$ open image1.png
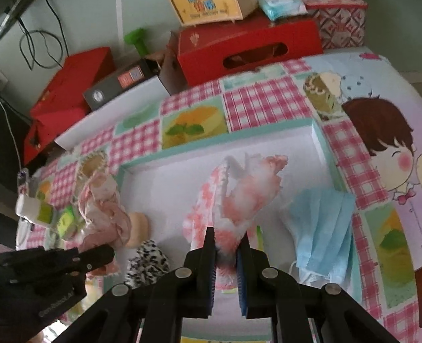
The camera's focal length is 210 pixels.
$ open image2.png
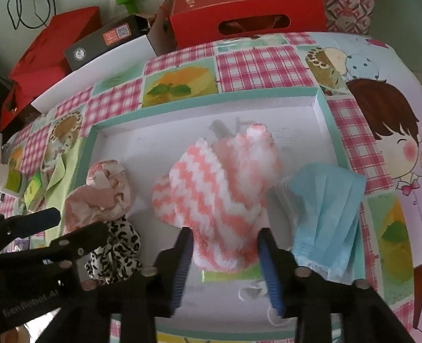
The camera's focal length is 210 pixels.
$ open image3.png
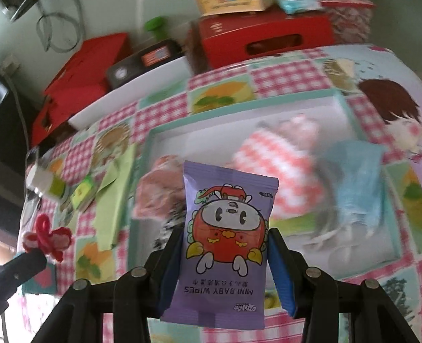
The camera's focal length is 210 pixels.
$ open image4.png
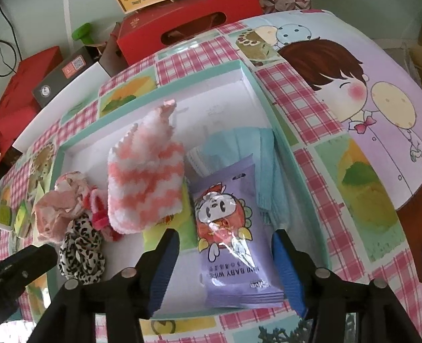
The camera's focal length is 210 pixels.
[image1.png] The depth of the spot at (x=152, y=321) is 48mm.
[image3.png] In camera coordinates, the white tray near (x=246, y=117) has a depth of 286mm.
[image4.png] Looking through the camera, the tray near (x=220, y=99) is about 224mm away.
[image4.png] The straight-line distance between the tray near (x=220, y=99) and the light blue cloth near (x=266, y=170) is 116mm.
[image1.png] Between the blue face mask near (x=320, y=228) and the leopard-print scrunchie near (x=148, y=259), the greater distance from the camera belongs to the leopard-print scrunchie.
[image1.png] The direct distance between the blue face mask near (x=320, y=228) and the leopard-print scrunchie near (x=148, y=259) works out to 184mm.
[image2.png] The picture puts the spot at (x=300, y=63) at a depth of 242mm.
